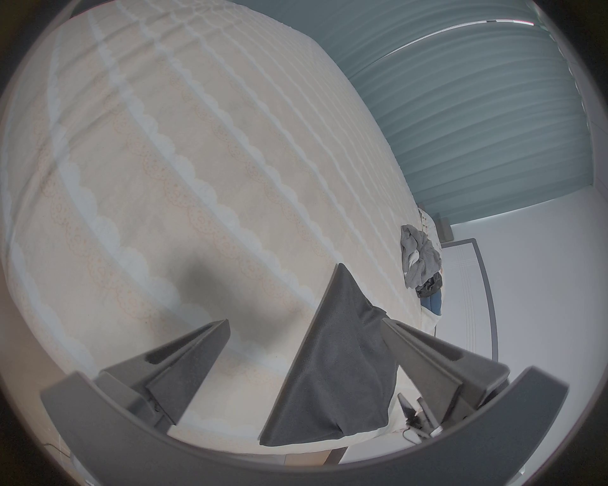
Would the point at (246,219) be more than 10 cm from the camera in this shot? Yes.
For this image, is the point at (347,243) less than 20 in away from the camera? Yes.
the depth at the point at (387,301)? About 33.9 cm.
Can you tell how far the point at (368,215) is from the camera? 34.0 cm, roughly.
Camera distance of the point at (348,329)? Estimated at 20.0 cm.
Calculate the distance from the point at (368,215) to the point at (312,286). Around 23.0 cm.
